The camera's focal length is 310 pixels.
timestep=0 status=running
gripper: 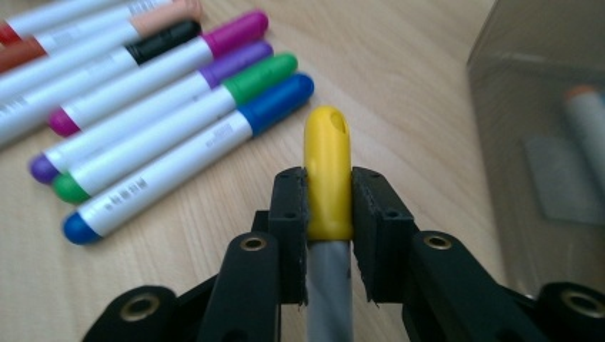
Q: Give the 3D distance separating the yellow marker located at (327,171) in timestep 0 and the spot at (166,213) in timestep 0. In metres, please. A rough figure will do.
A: 0.08
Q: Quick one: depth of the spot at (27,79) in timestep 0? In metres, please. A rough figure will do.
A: 0.16
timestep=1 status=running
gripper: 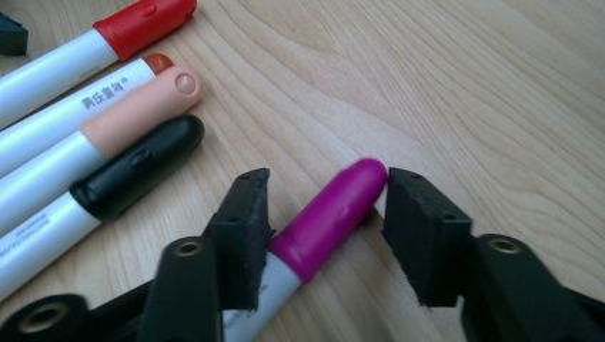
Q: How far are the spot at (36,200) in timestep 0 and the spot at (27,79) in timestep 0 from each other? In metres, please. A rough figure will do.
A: 0.07
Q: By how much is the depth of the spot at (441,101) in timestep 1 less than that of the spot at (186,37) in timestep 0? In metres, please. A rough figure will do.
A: 0.05
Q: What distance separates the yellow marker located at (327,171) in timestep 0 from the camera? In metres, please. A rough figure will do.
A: 0.10
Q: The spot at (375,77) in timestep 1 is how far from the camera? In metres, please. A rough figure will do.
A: 0.14
